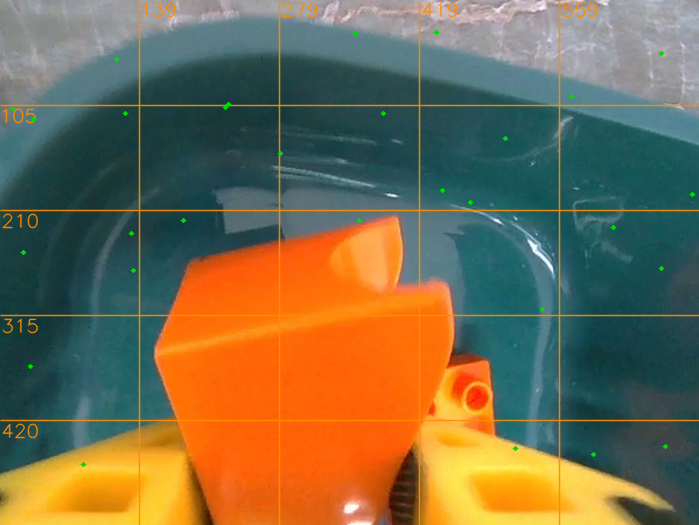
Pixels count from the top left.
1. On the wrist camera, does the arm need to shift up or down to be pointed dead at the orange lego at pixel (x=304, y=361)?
up
